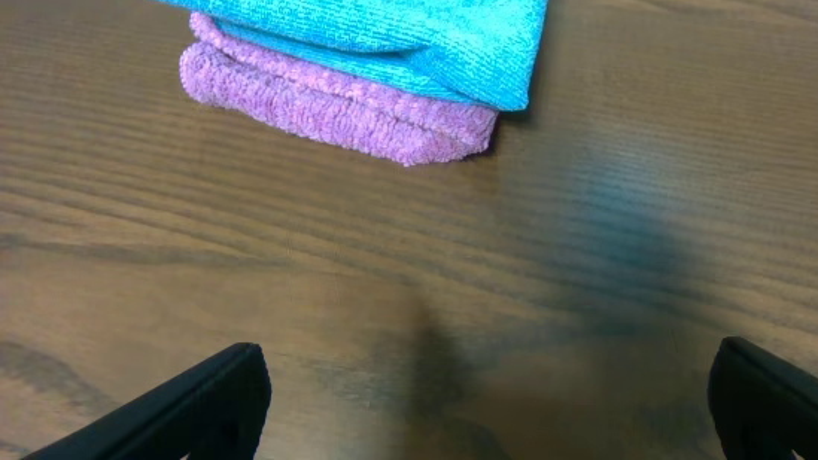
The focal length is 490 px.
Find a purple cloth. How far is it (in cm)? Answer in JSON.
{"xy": [325, 104], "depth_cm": 21.5}
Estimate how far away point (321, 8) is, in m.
0.185
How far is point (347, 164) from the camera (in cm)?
22.4
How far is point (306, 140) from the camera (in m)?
0.231
